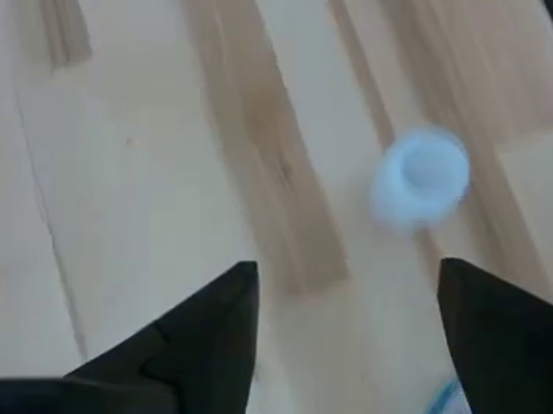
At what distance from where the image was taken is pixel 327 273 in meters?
0.231

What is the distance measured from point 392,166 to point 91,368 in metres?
0.140

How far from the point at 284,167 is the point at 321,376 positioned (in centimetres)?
9.8

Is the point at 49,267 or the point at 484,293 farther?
the point at 49,267

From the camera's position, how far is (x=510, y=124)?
234mm

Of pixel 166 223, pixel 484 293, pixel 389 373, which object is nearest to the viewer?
pixel 484 293

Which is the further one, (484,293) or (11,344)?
(11,344)

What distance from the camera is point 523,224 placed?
8.90 inches

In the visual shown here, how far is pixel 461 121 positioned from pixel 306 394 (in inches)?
5.81

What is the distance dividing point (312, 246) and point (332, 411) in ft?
0.244

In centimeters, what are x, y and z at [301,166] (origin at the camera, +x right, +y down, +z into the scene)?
(1.2, -2.0, 24.0)

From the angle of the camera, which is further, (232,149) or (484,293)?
(232,149)

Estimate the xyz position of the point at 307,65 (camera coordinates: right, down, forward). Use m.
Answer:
(0.016, -0.071, 0.248)

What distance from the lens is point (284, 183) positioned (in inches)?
9.44

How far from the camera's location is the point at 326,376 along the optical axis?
22.4 centimetres

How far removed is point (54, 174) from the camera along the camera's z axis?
0.824 ft

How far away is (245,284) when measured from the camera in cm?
9.2

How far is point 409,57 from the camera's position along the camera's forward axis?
24.4 centimetres

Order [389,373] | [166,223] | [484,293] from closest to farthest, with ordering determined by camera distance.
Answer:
1. [484,293]
2. [389,373]
3. [166,223]

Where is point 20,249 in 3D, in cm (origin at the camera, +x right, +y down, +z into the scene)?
(-12.3, 2.0, 24.7)

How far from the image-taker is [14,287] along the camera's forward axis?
24.4 centimetres

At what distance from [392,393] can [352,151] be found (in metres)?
0.113
